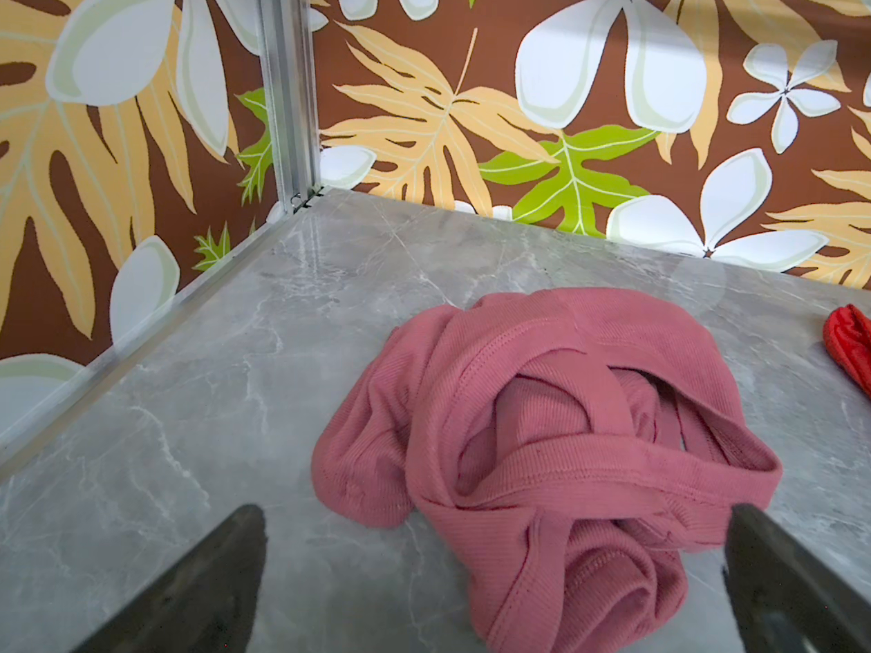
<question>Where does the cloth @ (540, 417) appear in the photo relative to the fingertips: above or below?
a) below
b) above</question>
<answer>b</answer>
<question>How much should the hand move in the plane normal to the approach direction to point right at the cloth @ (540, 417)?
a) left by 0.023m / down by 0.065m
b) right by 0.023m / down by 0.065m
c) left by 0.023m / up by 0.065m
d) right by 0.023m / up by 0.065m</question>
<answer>b</answer>
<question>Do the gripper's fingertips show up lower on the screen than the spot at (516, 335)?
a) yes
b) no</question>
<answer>a</answer>
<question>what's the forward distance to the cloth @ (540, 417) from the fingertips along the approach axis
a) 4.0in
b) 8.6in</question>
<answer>a</answer>
